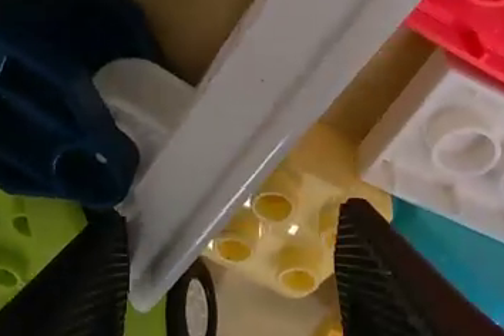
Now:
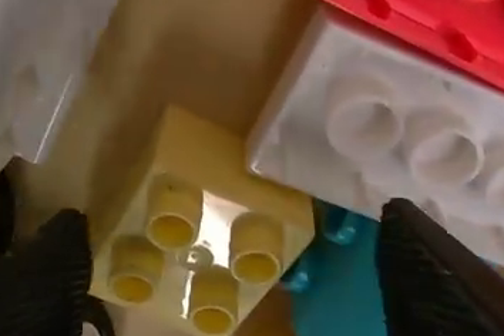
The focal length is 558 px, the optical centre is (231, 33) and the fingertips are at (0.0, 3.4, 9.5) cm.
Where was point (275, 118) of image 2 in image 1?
[391, 140]
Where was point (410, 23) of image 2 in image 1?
[502, 63]
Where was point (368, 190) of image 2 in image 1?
[459, 199]
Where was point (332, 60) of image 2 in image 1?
[447, 98]
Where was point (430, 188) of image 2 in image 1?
out of view
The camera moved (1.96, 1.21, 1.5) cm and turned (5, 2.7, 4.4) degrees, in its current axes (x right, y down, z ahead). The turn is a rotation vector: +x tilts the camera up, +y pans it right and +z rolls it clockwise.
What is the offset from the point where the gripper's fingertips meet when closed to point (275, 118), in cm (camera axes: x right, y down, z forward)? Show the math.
In image 1: (391, 140)
Lens distortion: small
Corrected for the turn = (391, 140) rotated by (-5, -2.7, -4.4) degrees = (375, 178)
Shift in x = 375 − 275 = 100 px
Pixels from centre = 375 − 231 = 144 px
Depth = (focal length × move right − pixels from centre × move ahead) ÷ shift = (558 × 1.96 − 144 × 1.5) ÷ 100 = (1093.68 − 216) ÷ 100 = 877.68 ÷ 100 = 8.8 cm
Right of the camera = (x − centre x) × depth ÷ focal length = (275 − 231) × 8.8 ÷ 558 = 0.7 cm
Down from the camera = (y − centre y) × depth ÷ focal length = (118 − 33) × 8.8 ÷ 558 = 1.3 cm
Offset = (right, down, depth) − fingertips = (0.7, 1.3, 8.8) − (0.0, 3.4, 9.5) = (0.7, -2.1, -0.7) cm
Is that point where the fingertips would close? no
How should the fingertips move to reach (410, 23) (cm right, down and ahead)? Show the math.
In image 1: (502, 63)
Lens distortion: small
Corrected for the turn = (502, 63) rotated by (-5, -2.7, -4.4) degrees = (475, 91)
Shift in y = 91 − 23 = 68 px
Pixels from centre = 91 − 33 = 58 px
Depth = (focal length × move down − pixels from centre × move ahead) ÷ shift = (558 × 1.21 − 58 × 1.5) ÷ 68 = (675.18 − 87) ÷ 68 = 588.18 ÷ 68 = 8.6 cm
Right of the camera = (x − centre x) × depth ÷ focal length = (410 − 231) × 8.6 ÷ 558 = 2.8 cm
Down from the camera = (y − centre y) × depth ÷ focal length = (23 − 33) × 8.6 ÷ 558 = -0.2 cm
Offset = (right, down, depth) − fingertips = (2.8, -0.2, 8.6) − (0.0, 3.4, 9.5) = (2.8, -3.6, -0.9) cm
Is that point where the fingertips would close? no
